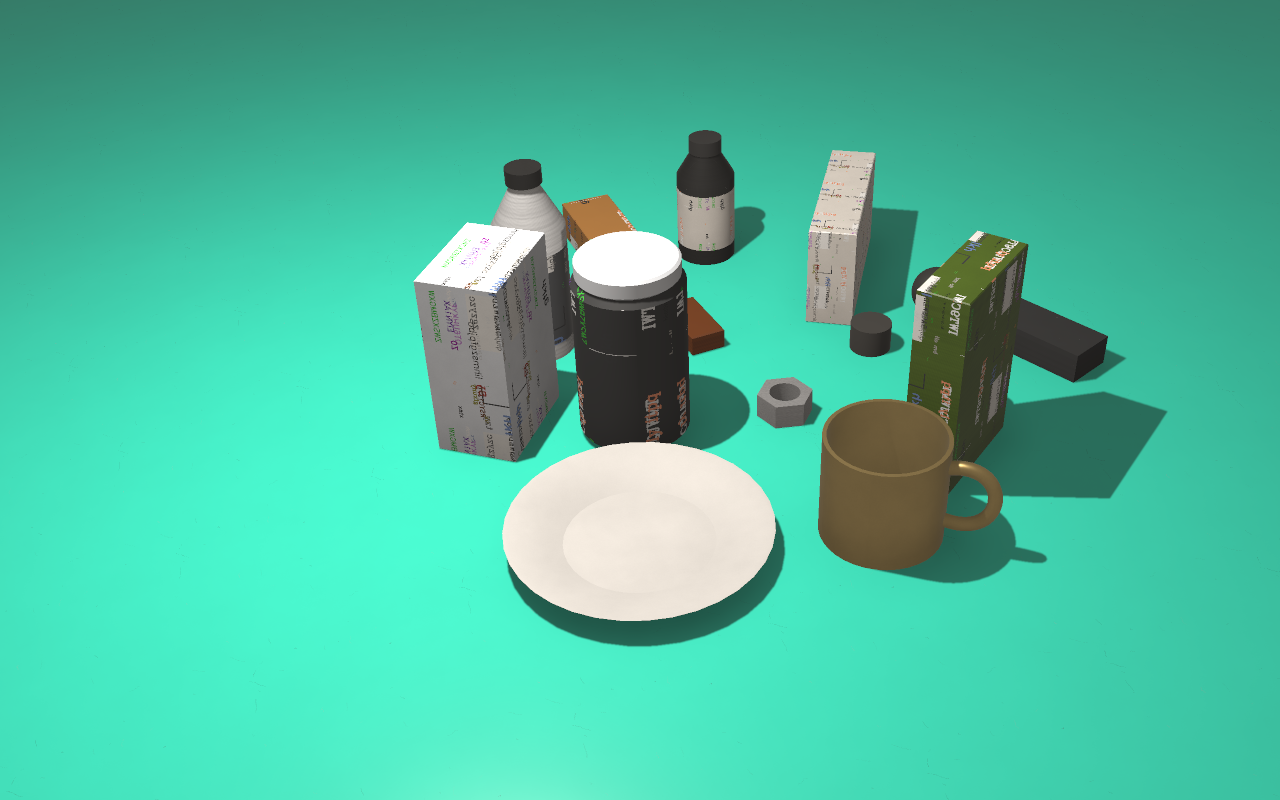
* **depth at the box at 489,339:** 99.1 centimeters
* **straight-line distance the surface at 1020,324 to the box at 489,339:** 44.7 centimeters
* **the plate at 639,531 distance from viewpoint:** 97.5 centimeters
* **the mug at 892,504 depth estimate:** 90.4 centimeters
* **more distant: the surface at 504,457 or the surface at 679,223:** The surface at 679,223
